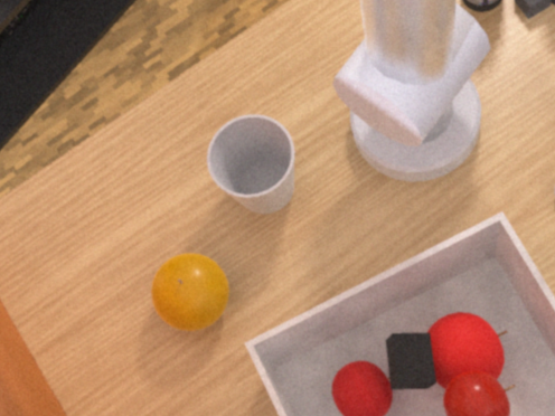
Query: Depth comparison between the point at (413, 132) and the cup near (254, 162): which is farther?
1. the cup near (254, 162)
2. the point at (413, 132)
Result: 1
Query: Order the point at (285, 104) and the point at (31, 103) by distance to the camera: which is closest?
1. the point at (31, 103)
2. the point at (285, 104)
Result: 2
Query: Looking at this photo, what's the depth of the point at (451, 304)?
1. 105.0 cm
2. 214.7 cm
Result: 1
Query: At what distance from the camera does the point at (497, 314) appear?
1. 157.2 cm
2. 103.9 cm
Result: 2
